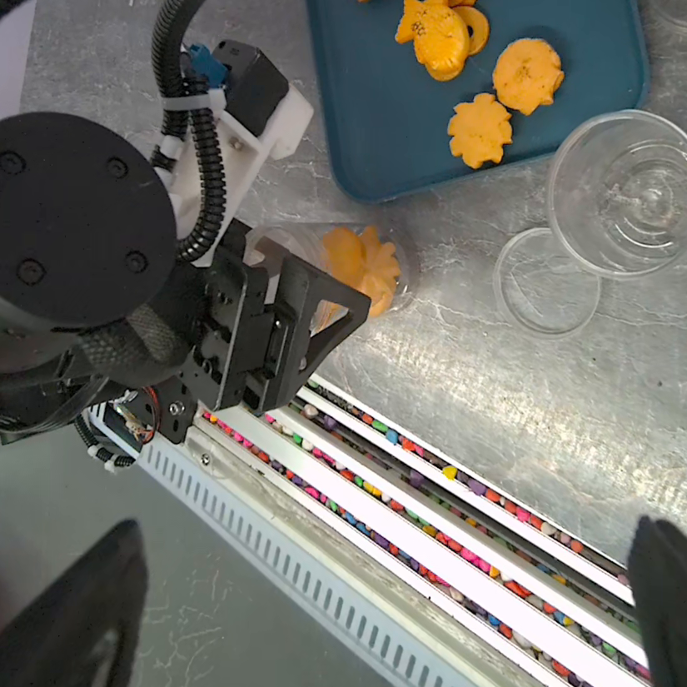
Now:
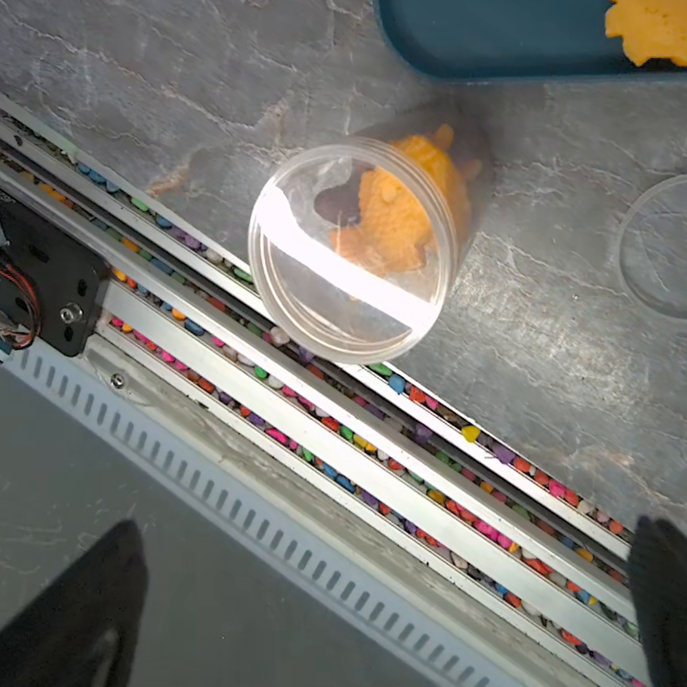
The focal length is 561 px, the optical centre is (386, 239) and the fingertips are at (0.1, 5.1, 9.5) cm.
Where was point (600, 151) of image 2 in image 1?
[477, 228]
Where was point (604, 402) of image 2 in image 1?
[523, 416]
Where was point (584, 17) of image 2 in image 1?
[441, 148]
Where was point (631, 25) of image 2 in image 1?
[465, 146]
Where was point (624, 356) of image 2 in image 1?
[527, 374]
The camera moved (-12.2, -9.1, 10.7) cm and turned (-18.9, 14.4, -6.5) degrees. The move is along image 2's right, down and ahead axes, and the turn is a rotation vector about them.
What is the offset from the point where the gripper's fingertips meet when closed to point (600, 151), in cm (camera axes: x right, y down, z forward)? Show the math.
In image 1: (477, 228)
Lens distortion: small
With the camera's turn undone = (477, 228) rotated by (18.9, -14.4, 6.5) degrees = (347, 38)
Parallax in x = 347 − 600 = -253 px
Pixels from centre = 347 − 386 = -39 px
Depth = (focal length × move right − pixels from centre × move ahead) ÷ parallax = (561 × (-12.2) − (-39) × 10.7) ÷ (-253) = (-6844.2 − (-417.3)) ÷ (-253) = -6426.9 ÷ (-253) = 25.4 cm
Right of the camera ≈ 9.7 cm
Down from the camera ≈ -3.7 cm
From the fingertips = (right, down, depth) − fingertips = (9.7, -3.7, 25.4) − (0.1, 5.1, 9.5) = (9.6, -8.8, 15.9) cm
If I closed now, would that point be between the fingertips? no
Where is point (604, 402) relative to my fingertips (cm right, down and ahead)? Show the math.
In image 1: (523, 416)
Lens distortion: small
With the camera's turn undone = (523, 416) rotated by (18.9, -14.4, 6.5) degrees = (366, 228)
Parallax in x = 366 − 604 = -238 px
Pixels from centre = 366 − 386 = -20 px
Depth = (focal length × move right − pixels from centre × move ahead) ÷ parallax = (561 × (-12.2) − (-20) × 10.7) ÷ (-238) = (-6844.2 − (-214)) ÷ (-238) = -6630.2 ÷ (-238) = 27.9 cm
Right of the camera ≈ 10.8 cm
Down from the camera ≈ 7.6 cm
From the fingertips = (right, down, depth) − fingertips = (10.8, 7.6, 27.9) − (0.1, 5.1, 9.5) = (10.7, 2.5, 18.4) cm
If I closed now, would that point be between the fingertips? no
